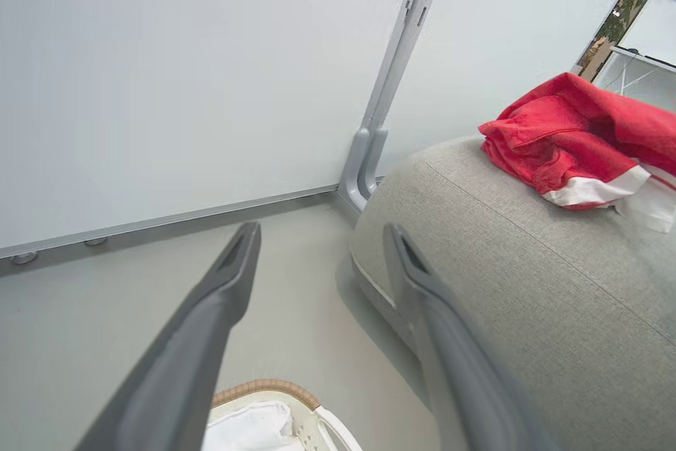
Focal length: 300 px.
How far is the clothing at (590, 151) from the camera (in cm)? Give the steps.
Actual size ≈ 14.0 cm
Opposite edges: (569, 208), (613, 93)
Size in pixels = √((613 − 569)² + (208 − 93)²) = 123 px
Depth = focal length × actual size ÷ size in pixels = 300 × 14.0 ÷ 123 = 34.1 cm
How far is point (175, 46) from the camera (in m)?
0.402
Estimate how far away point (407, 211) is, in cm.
43.6
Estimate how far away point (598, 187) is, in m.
0.327
